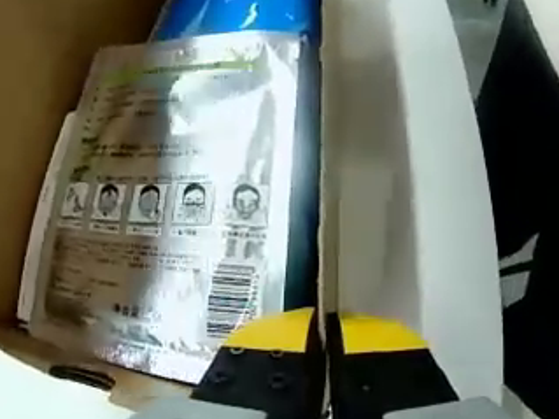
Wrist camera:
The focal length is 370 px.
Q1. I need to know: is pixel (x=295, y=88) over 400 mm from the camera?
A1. No

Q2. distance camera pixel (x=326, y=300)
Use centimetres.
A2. 11.3 cm

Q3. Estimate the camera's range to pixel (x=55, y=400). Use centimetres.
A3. 20.2 cm

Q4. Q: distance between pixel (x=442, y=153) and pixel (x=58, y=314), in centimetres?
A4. 21.7 cm

